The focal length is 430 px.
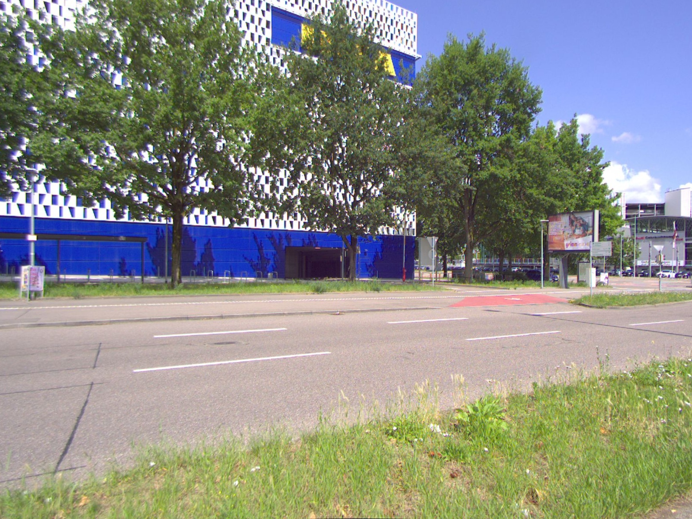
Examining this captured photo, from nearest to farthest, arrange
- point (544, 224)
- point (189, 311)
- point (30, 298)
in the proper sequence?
point (189, 311), point (30, 298), point (544, 224)

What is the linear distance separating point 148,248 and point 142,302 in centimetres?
2096

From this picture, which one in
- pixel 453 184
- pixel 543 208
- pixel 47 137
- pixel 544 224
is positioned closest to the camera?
pixel 47 137

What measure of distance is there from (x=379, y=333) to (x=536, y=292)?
18.1m

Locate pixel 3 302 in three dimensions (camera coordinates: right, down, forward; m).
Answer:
(-10.96, 1.35, 14.05)

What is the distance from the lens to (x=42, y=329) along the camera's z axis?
9998 mm

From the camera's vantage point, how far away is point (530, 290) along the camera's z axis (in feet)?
82.0

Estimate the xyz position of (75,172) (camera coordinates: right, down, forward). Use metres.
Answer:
(-12.72, -3.95, 20.61)

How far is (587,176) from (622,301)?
2540 cm

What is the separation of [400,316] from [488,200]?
23.5 m

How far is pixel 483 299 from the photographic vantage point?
19.6m

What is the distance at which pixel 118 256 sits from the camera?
3308 cm

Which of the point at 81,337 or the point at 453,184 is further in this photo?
the point at 453,184

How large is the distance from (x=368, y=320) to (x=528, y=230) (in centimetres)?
3089

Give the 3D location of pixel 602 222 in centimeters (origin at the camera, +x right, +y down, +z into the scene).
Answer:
(2339, -318, 3799)

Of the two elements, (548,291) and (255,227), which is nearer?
(548,291)

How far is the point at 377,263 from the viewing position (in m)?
46.0

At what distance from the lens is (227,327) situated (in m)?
10.4

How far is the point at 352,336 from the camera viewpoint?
28.8ft

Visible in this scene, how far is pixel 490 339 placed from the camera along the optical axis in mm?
8490

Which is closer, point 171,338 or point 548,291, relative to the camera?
point 171,338

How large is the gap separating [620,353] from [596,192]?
37.9m

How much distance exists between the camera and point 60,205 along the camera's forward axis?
1224 inches
